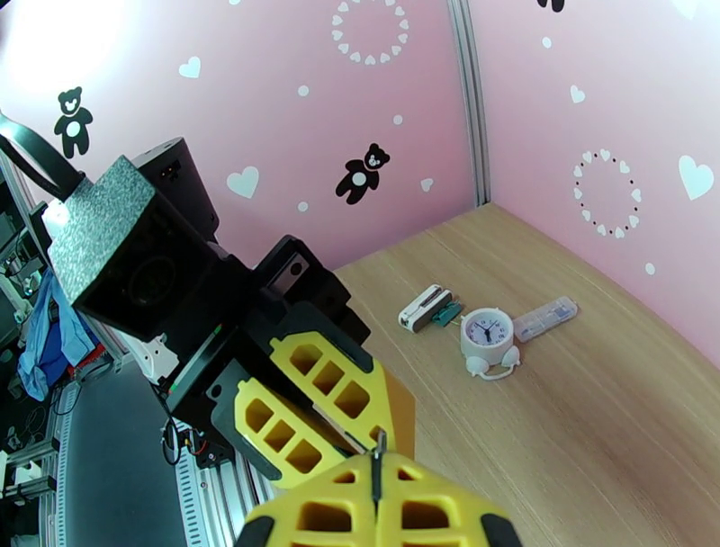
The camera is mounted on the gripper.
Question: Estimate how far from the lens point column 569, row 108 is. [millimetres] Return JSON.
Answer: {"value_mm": 584}

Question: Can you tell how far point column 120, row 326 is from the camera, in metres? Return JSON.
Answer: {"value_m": 0.097}

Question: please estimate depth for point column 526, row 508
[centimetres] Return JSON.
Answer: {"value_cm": 37.2}

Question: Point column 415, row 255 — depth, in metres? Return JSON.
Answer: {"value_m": 0.817}

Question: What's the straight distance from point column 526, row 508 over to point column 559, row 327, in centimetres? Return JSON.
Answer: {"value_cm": 31.6}

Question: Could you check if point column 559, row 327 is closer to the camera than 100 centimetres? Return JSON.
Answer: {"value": true}

